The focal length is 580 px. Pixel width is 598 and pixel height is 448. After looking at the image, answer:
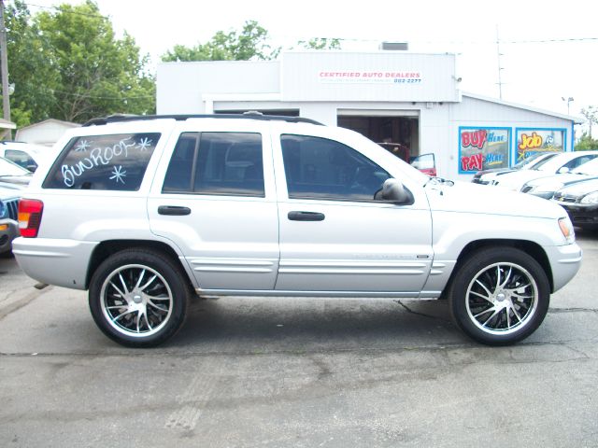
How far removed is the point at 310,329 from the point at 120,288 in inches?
69.3

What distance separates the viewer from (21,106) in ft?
132

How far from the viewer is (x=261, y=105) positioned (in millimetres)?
21672

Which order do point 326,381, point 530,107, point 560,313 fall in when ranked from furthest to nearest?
point 530,107, point 560,313, point 326,381

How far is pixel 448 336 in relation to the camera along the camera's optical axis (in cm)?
518

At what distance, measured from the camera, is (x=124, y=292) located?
480cm

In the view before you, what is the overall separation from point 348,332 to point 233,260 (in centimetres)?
136

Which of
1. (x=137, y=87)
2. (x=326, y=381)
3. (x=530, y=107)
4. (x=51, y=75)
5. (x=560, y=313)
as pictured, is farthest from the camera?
(x=137, y=87)

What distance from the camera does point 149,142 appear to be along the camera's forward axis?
4.87m

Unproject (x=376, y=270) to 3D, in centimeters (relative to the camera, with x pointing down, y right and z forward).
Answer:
(38, 63, 471)

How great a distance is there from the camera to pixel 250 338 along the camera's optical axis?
519 cm

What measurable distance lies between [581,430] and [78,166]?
13.7 ft

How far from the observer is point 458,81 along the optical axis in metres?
21.8

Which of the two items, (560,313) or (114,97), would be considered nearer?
(560,313)

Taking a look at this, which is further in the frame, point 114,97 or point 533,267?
point 114,97

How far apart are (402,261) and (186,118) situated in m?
2.20

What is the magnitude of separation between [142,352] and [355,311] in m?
2.22

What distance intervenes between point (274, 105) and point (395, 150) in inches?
195

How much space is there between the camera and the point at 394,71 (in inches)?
848

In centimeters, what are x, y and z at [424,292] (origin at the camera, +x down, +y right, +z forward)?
(57, 105, 485)

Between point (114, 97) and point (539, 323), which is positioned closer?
point (539, 323)

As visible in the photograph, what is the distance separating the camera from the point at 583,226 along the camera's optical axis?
1032cm

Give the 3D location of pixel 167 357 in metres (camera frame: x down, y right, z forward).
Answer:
(1.09, -1.06, 4.70)
